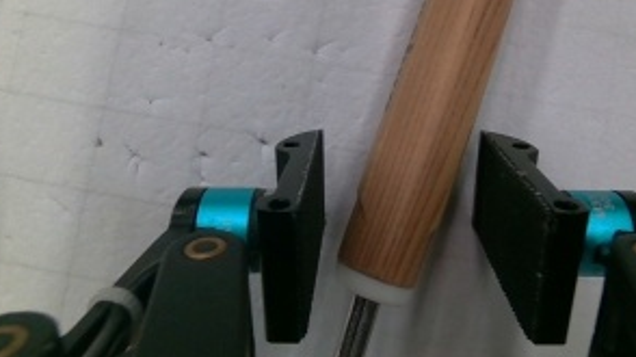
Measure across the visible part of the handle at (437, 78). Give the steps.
Actual size ≈ 1.7 cm
Edges: (404, 67), (481, 93)
Size in the image = √((481 − 404)² + (93 − 67)²) = 81 px
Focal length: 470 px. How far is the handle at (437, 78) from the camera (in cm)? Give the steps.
Depth = focal length × actual size / size in the image = 470 × 1.7 / 81 = 9.9 cm
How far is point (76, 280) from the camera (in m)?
0.106
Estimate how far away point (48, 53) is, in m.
0.111
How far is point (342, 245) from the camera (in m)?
0.091
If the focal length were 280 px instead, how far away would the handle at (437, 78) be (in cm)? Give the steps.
Depth = focal length × actual size / size in the image = 280 × 1.7 / 81 = 5.9 cm
